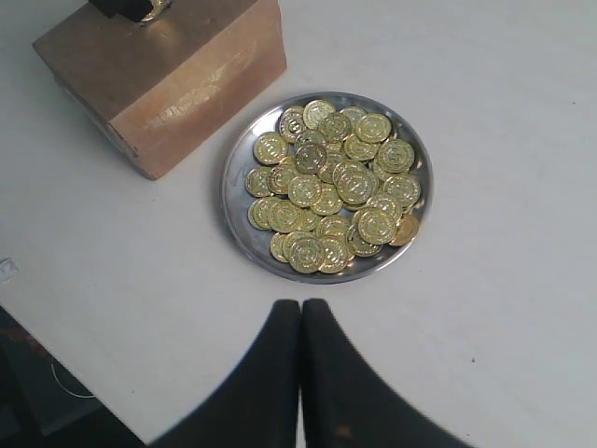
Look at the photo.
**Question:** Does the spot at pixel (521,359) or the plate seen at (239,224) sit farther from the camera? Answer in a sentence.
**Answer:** I'd go with the plate seen at (239,224).

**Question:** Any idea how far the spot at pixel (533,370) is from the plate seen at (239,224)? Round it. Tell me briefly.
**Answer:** roughly 28 cm

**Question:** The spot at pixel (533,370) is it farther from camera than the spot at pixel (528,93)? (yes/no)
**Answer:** No

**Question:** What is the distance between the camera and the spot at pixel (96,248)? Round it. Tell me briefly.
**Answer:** Roughly 46 cm.

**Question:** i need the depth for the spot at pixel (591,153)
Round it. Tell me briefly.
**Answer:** 43 cm from the camera.

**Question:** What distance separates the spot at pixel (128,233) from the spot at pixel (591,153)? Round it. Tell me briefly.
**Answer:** Just about 45 cm.

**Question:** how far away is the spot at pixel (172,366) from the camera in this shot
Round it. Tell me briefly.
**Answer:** Maybe 40 cm.

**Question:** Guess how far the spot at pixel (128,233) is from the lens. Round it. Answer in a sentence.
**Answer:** I'd say 46 cm.

